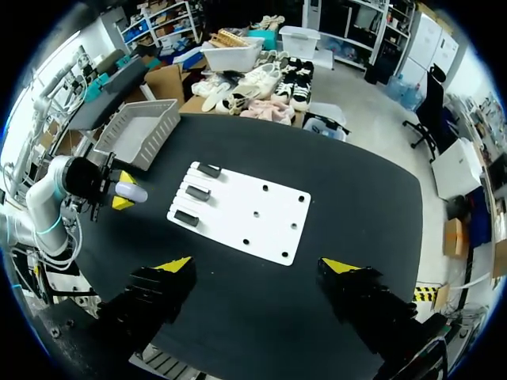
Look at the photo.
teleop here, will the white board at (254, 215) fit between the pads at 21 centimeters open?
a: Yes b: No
a: Yes
